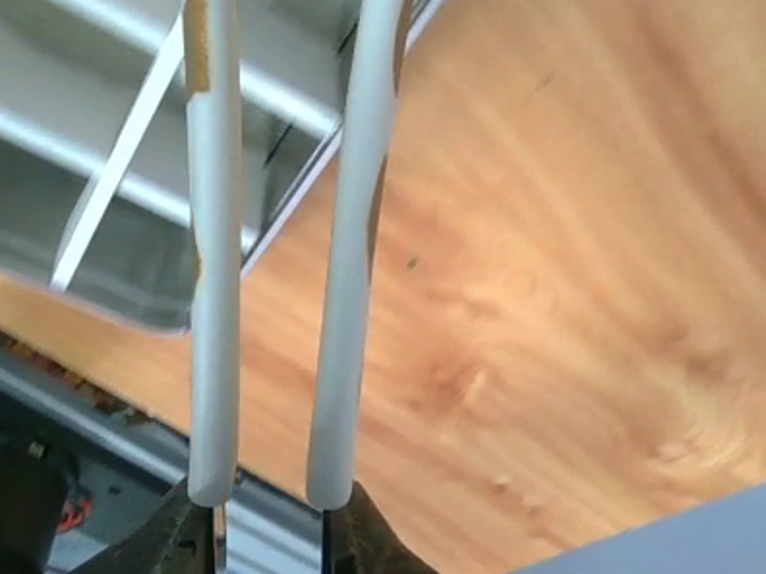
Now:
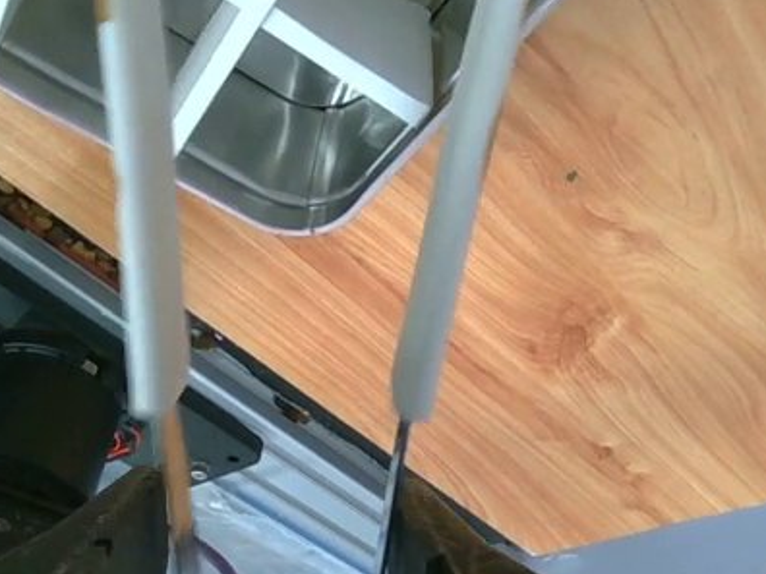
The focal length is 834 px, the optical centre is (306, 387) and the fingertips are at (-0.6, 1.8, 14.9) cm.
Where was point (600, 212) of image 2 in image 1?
[442, 290]
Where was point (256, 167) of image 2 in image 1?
[141, 277]
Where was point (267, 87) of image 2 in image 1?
[152, 213]
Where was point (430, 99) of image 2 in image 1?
[256, 227]
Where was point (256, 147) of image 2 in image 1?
[142, 260]
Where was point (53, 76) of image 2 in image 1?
out of view
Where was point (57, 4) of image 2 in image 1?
out of view
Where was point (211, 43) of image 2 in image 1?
[84, 197]
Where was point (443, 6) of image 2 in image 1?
[278, 146]
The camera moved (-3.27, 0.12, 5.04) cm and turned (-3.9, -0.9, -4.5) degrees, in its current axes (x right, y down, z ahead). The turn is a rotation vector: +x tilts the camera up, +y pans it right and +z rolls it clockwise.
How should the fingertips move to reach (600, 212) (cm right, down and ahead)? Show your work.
In image 1: (442, 290)
Lens distortion: small
Corrected for the turn = (442, 290) rotated by (3.9, 0.9, 4.5) degrees = (466, 243)
Shift in x = 466 - 600 = -134 px
Pixels from centre = 466 - 306 = 160 px
Depth = (focal length × move right - pixels from centre × move ahead) / shift = (834 × (-3.27) - 160 × 5.04) / (-134) = (-2727.18 - 806.4) / (-134) = -3533.58 / (-134) = 26.4 cm
Right of the camera = (x - centre x) × depth / focal length = (600 - 306) × 26.4 / 834 = 9.3 cm
Down from the camera = (y - centre y) × depth / focal length = (212 - 387) × 26.4 / 834 = -5.5 cm
From the fingertips = (right, down, depth) - fingertips = (9.3, -5.5, 26.4) - (-0.6, 1.8, 14.9) = (9.9, -7.3, 11.5) cm
Between the fingers? no
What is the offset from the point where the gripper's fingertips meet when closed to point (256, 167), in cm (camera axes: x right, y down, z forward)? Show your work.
In image 1: (141, 277)
Lens distortion: small
Corrected for the turn = (141, 277) rotated by (3.9, 0.9, 4.5) degrees = (164, 207)
Shift in x = 164 - 256 = -92 px
Pixels from centre = 164 - 306 = -142 px
Depth = (focal length × move right - pixels from centre × move ahead) / shift = (834 × (-3.27) - (-142) × 5.04) / (-92) = (-2727.18 - (-715.68)) / (-92) = -2011.5 / (-92) = 21.9 cm
Right of the camera = (x - centre x) × depth / focal length = (256 - 306) × 21.9 / 834 = -1.3 cm
Down from the camera = (y - centre y) × depth / focal length = (167 - 387) × 21.9 / 834 = -5.8 cm
From the fingertips = (right, down, depth) - fingertips = (-1.3, -5.8, 21.9) - (-0.6, 1.8, 14.9) = (-0.7, -7.6, 7.0) cm
Between the fingers? no
